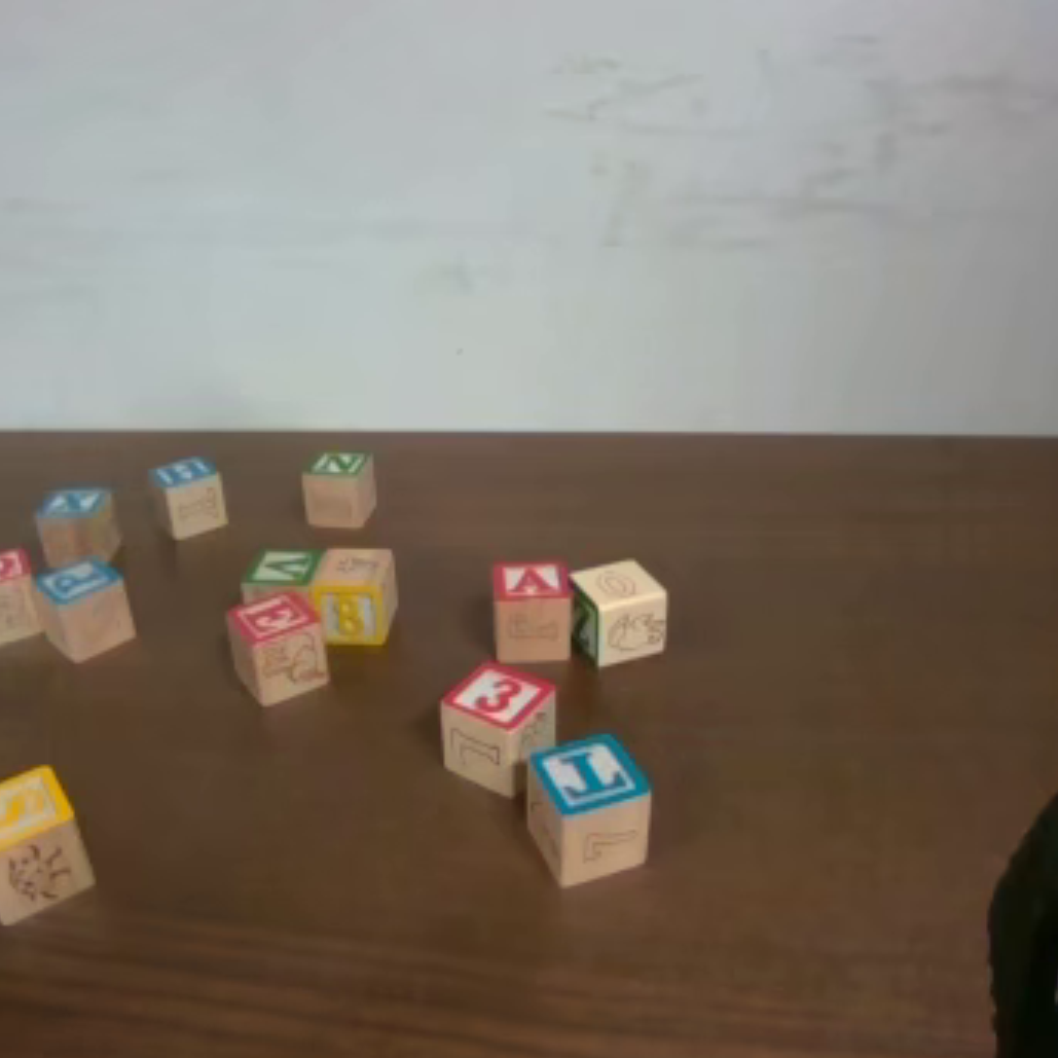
Q1. Compare the yellow-faced cube near (353, 590) with the plain wooden cube near (23, 834): which one is closer to the camera?
A1. Weighing the yellow-faced cube near (353, 590) against the plain wooden cube near (23, 834) for camera distance, the nearer is the plain wooden cube.

Q2. Across, is the yellow-faced cube near (353, 590) bigger than 0.6 inches?
A2. yes

Q3. need distance the plain wooden cube near (23, 834) to the yellow-faced cube near (353, 590)
A3. Measured point to point, the plain wooden cube near (23, 834) and the yellow-faced cube near (353, 590) are 6.4 inches apart.

